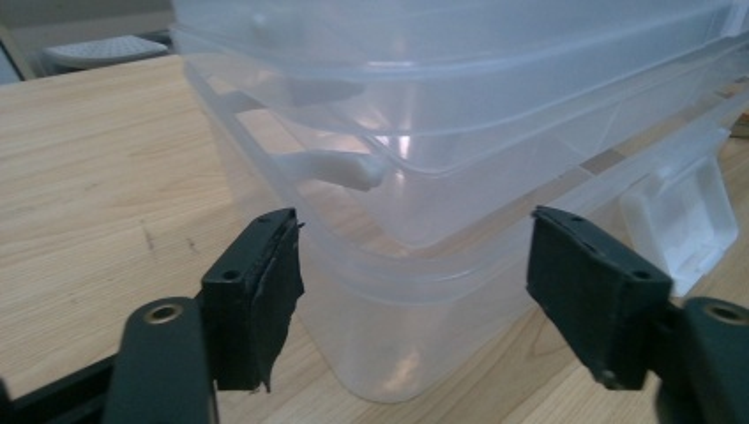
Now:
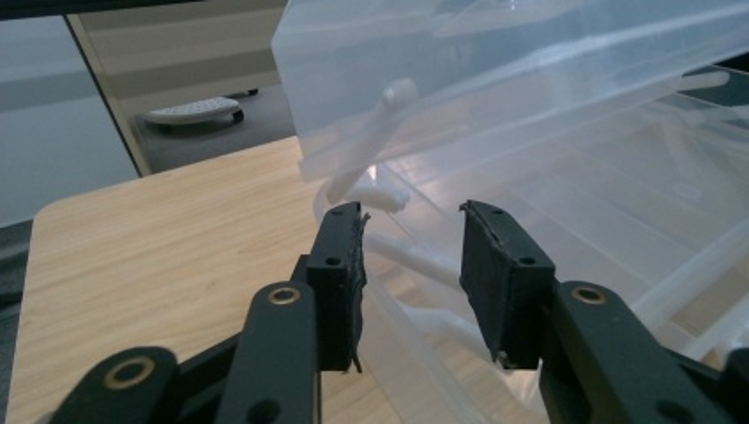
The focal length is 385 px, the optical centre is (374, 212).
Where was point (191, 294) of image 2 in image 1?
[65, 195]
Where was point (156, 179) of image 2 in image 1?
[32, 84]
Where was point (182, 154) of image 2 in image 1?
hidden
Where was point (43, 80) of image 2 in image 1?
out of view
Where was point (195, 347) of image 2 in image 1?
[64, 246]
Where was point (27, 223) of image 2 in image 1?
out of view
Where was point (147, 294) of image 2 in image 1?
[6, 196]
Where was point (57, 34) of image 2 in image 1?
out of view
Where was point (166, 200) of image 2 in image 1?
[44, 105]
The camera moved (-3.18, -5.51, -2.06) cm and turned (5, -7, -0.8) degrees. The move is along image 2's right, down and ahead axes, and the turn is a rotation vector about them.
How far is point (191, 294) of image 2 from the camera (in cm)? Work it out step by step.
Same point in image 1: (65, 195)
Lens distortion: small
With the camera's turn undone = (65, 195) rotated by (-5, 7, 0.8) degrees = (136, 225)
Parallax in y = 225 - 294 = -69 px
Pixels from centre = 225 - 212 = 13 px
Depth = (focal length · move down - pixels from centre · move ahead) / parallax = (385 · (-5.51) - 13 · (-2.06)) / (-69) = (-2121.35 - (-26.78)) / (-69) = -2094.57 / (-69) = 30.4 cm
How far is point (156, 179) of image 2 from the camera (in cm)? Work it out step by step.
Same point in image 1: (32, 84)
Lens distortion: small
With the camera's turn undone = (32, 84) rotated by (-5, 7, 0.8) degrees = (116, 126)
Parallax in y = 126 - 179 = -53 px
Pixels from centre = 126 - 212 = -86 px
Depth = (focal length · move down - pixels from centre · move ahead) / parallax = (385 · (-5.51) - (-86) · (-2.06)) / (-53) = (-2121.35 - 177.16) / (-53) = -2298.51 / (-53) = 43.4 cm
